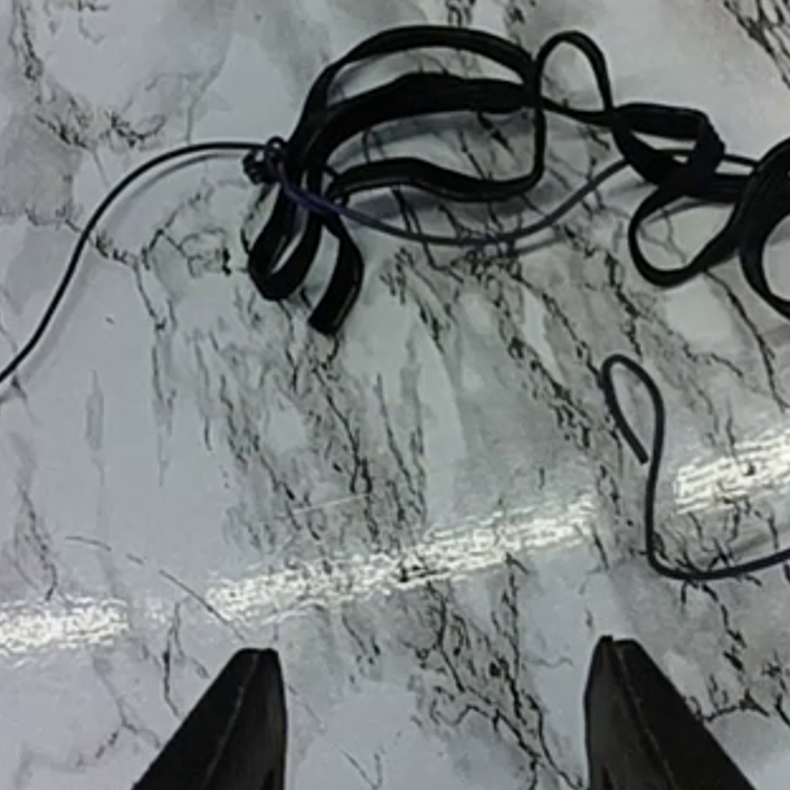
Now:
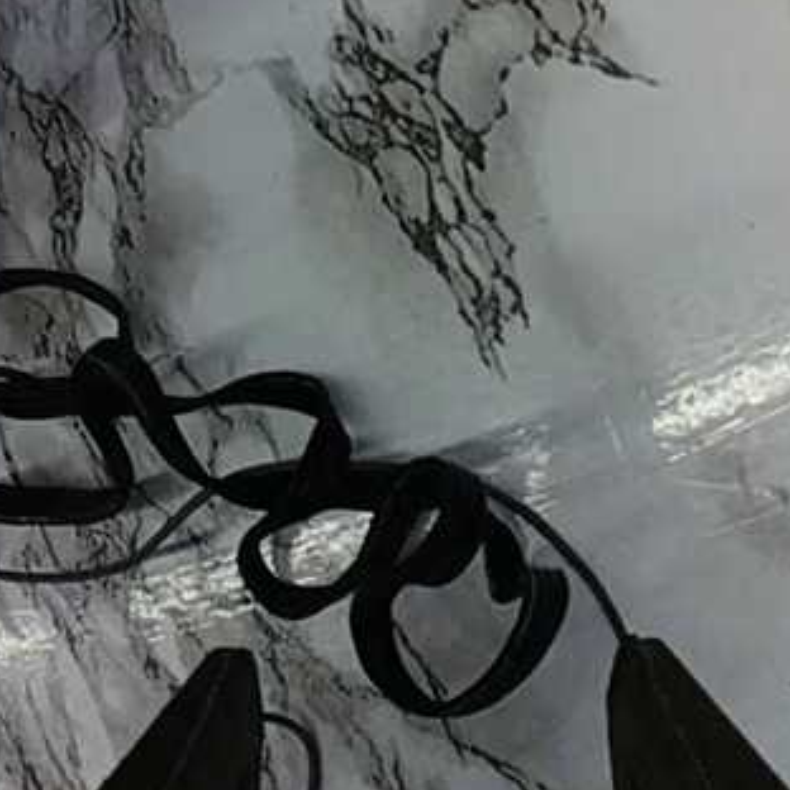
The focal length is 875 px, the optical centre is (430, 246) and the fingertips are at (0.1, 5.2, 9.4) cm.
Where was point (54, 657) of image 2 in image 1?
[414, 347]
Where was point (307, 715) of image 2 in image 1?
[657, 379]
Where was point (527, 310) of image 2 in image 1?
out of view
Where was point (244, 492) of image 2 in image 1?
[641, 172]
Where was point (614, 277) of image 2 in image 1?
out of view
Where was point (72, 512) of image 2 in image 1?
[484, 192]
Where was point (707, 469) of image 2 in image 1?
out of view
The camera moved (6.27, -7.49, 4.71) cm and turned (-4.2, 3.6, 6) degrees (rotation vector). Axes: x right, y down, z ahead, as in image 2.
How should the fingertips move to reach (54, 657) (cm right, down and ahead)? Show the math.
Same point in image 1: (414, 347)
Lens distortion: too large to triangulate
Depth by eye ≈ 15.5 cm
Right of the camera ≈ -7.7 cm
Down from the camera ≈ 8.4 cm
From the fingertips = (right, down, depth) - fingertips = (-7.7, 8.4, 15.5) - (0.1, 5.2, 9.4) = (-7.8, 3.2, 6.1) cm
If I closed now, would that point be between the fingertips? no
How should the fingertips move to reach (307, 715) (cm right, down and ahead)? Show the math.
Same point in image 1: (657, 379)
Lens distortion: too large to triangulate
Depth by eye ≈ 14.3 cm
Right of the camera ≈ -2.2 cm
Down from the camera ≈ 8.6 cm
From the fingertips = (right, down, depth) - fingertips = (-2.2, 8.6, 14.3) - (0.1, 5.2, 9.4) = (-2.3, 3.4, 4.9) cm
If I closed now, would that point be between the fingertips? no
